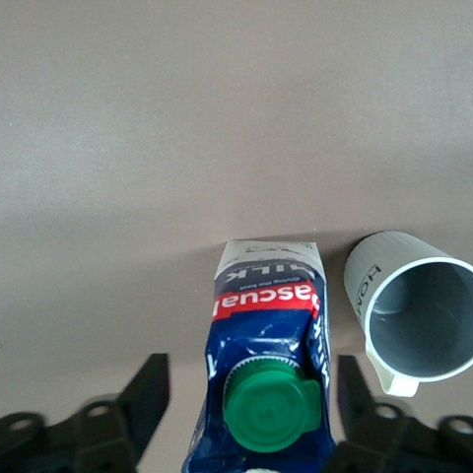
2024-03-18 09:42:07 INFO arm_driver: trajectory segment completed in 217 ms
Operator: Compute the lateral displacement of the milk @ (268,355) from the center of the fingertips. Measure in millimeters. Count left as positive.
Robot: -8
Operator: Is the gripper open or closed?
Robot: The gripper is open, with its two fingers well apart.
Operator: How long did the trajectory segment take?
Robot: The trajectory segment took 217 ms.
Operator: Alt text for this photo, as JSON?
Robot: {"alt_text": "A blue carton with a green cap beside a white mug on a plain grey-beige surface, seen from a gripper camera"}
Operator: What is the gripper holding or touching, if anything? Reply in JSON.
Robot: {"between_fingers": "blue carton with a green cap", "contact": "not clear"}
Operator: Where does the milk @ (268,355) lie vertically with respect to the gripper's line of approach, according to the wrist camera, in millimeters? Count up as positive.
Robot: 22
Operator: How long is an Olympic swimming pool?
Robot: 50 metres
